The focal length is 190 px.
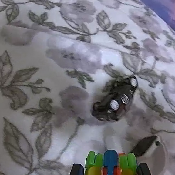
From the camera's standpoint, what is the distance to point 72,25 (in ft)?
0.91

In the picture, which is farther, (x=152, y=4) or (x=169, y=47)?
(x=152, y=4)

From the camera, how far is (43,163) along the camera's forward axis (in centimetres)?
17.9

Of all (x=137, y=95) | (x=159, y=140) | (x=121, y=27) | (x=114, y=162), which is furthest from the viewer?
(x=121, y=27)

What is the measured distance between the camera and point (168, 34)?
14.08 inches

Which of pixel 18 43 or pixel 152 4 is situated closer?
pixel 18 43

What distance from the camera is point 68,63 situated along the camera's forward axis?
24.5cm

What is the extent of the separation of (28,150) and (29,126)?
26 millimetres

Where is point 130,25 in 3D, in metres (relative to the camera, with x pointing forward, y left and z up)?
(0.325, -0.075, 0.118)

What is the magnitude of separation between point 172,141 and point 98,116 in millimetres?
124

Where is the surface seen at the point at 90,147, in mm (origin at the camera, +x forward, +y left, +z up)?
(203, -3, -68)

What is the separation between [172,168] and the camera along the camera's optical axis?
223 mm

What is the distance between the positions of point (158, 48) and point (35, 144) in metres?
0.27

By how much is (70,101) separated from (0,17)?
0.550 feet

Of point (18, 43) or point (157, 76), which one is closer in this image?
point (18, 43)

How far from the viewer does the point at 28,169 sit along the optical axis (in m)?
0.17

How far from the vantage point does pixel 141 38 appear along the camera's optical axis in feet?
1.05

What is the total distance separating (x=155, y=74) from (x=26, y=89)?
0.604ft

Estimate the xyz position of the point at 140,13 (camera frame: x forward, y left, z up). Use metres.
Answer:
(0.356, -0.104, 0.159)

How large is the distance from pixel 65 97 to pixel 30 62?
2.51 inches

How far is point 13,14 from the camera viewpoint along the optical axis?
0.25 metres

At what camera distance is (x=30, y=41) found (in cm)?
23.3

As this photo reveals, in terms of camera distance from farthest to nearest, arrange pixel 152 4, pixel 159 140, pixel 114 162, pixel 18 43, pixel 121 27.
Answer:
pixel 152 4, pixel 121 27, pixel 18 43, pixel 159 140, pixel 114 162
